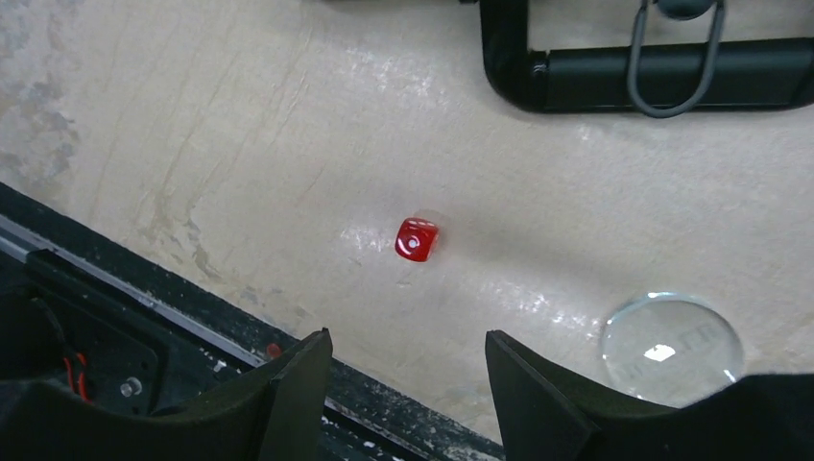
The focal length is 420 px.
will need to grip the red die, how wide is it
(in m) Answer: 0.02
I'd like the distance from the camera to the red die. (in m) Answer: 0.20
